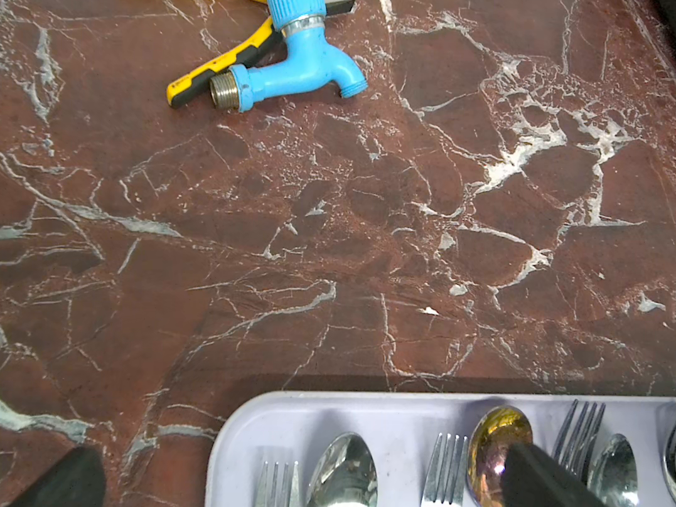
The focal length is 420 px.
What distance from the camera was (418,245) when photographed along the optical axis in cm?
29.1

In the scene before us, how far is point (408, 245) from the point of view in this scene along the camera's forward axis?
28.9 cm

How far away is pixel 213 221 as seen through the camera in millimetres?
252

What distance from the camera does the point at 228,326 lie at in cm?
23.8

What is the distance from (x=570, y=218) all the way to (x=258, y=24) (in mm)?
275

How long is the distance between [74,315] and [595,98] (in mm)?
442

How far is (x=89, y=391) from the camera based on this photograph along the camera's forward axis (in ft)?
0.681

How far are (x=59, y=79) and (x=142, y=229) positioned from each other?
110mm

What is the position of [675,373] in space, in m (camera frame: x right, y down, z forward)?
(0.235, 0.077, 0.325)

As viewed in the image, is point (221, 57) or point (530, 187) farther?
point (530, 187)

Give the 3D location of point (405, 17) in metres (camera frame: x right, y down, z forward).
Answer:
(0.056, -0.189, 0.354)

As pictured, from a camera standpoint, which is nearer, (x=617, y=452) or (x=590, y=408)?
(x=617, y=452)

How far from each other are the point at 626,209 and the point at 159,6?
39.1 centimetres

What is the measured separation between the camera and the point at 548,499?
86 mm

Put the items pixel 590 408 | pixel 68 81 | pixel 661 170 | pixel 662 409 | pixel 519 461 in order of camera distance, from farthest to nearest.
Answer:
pixel 661 170
pixel 662 409
pixel 590 408
pixel 68 81
pixel 519 461

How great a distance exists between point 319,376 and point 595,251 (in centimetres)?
23.3

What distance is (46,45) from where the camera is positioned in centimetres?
25.0

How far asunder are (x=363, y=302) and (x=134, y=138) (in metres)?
0.172

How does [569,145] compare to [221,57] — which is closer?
[221,57]

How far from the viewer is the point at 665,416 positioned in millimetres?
308

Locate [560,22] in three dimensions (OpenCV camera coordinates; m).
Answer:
(0.212, -0.209, 0.413)

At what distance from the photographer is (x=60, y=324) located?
21.1cm

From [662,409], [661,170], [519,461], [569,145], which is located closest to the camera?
[519,461]
